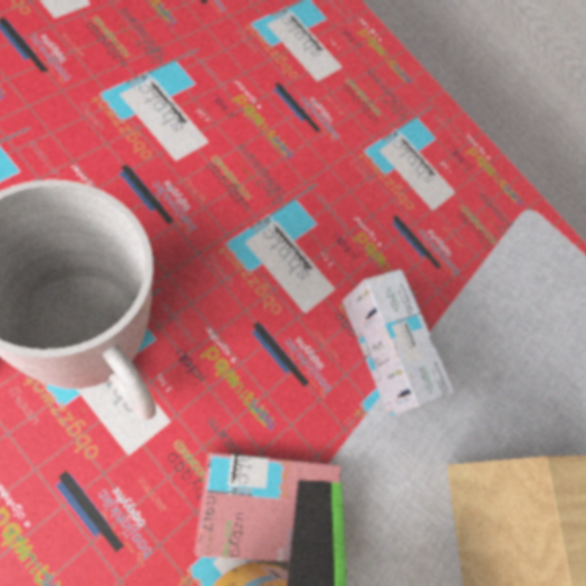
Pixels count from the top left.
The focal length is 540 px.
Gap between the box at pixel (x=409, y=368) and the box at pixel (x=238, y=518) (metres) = 0.06
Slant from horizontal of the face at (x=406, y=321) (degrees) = 0
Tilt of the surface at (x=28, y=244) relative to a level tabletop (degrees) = 88
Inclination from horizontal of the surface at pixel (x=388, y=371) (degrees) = 90
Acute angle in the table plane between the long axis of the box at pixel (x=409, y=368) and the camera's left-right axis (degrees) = 69
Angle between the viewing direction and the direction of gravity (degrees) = 24
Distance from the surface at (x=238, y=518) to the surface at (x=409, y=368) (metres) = 0.16
